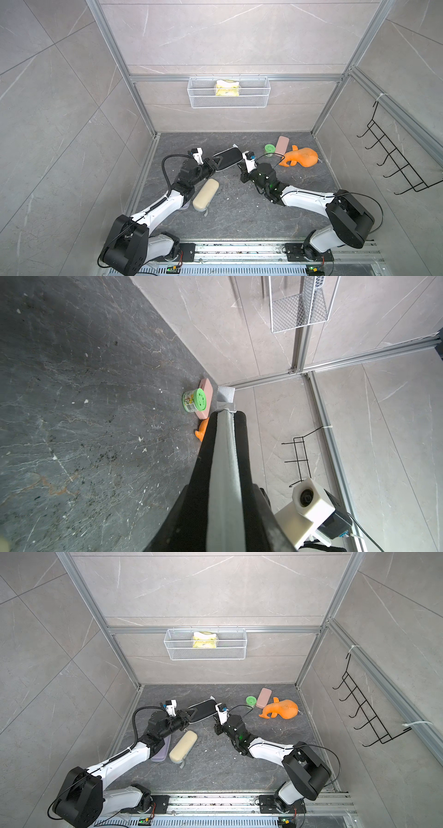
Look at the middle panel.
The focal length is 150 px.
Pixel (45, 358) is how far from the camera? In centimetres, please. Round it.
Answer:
approx. 20 cm
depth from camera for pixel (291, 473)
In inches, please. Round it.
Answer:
approx. 27 in
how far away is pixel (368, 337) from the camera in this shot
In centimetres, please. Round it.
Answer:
approx. 61 cm
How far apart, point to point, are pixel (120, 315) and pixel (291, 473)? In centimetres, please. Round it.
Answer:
approx. 79 cm
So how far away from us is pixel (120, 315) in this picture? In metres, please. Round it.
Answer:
approx. 0.31 m
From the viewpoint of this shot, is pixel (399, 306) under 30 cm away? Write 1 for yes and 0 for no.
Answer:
0
